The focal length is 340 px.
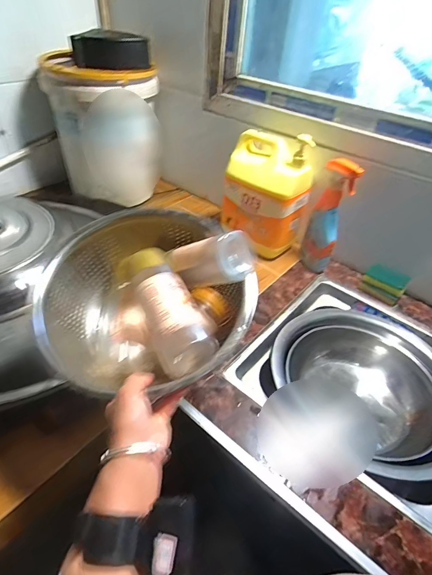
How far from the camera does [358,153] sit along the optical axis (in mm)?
766

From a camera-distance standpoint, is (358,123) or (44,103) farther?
(44,103)

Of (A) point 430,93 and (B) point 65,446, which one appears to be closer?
(B) point 65,446

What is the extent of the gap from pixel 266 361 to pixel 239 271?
0.995ft

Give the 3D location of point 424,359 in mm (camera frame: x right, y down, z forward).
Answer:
(429, 148, 698)

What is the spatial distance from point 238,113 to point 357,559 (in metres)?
0.942

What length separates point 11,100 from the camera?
2.924ft

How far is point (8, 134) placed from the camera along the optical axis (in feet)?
3.020

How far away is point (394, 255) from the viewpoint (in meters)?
0.986

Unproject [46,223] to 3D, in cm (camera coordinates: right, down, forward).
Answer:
(-39.2, -14.7, 78.1)

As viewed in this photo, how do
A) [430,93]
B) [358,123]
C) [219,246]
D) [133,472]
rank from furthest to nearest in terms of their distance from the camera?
[430,93] > [358,123] > [219,246] > [133,472]

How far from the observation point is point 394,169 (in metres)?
0.722

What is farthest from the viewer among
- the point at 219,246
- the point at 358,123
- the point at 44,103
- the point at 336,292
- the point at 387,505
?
the point at 44,103

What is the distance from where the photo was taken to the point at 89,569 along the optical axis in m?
0.250

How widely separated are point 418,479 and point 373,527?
0.107 m

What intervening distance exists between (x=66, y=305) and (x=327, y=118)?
661mm

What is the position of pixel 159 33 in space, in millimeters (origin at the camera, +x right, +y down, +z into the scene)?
(-139, -625, 851)

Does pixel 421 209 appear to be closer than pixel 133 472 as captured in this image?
No

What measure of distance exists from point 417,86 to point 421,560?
2286mm

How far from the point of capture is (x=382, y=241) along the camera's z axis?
3.216 feet

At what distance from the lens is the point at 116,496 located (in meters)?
0.281

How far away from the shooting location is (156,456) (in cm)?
31.8

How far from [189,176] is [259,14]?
100.9cm
